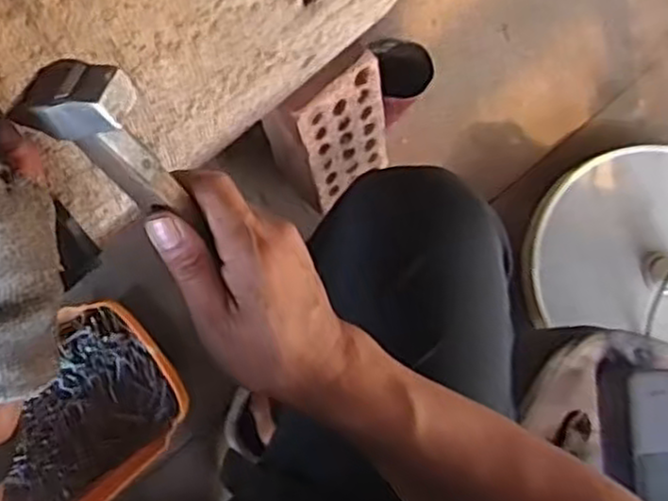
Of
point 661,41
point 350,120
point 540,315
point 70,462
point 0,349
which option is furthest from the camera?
point 661,41

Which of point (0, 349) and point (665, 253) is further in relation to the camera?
point (665, 253)

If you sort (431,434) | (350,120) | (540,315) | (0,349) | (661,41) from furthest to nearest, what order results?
(661,41) > (540,315) > (350,120) > (431,434) > (0,349)

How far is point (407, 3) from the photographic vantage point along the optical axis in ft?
3.390

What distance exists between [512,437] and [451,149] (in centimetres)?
63.1

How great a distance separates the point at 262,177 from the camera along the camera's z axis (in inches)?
38.42

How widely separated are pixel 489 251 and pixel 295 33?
0.211 m

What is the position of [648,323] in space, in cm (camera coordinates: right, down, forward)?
(37.7, 8.9, 101.3)

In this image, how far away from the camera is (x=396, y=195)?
23.06 inches

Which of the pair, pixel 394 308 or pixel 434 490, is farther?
pixel 394 308

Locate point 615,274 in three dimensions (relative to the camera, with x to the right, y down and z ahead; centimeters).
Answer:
(33.9, 2.9, 101.3)

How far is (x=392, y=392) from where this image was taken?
1.377 ft

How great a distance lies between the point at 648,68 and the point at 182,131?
806 mm

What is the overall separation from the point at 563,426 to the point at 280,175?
0.433 m

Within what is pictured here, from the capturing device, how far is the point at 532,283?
1.008 m

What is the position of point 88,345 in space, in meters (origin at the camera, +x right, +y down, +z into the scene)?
(-0.179, 0.070, 0.529)

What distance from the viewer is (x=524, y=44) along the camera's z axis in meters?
1.083

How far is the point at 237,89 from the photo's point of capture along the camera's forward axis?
509 millimetres

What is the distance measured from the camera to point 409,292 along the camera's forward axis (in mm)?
549

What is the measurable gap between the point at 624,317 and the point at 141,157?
79.8cm

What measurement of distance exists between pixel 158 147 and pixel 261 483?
27.3 centimetres

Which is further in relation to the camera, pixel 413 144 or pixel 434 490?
pixel 413 144

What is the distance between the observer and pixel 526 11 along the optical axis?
1.084 meters
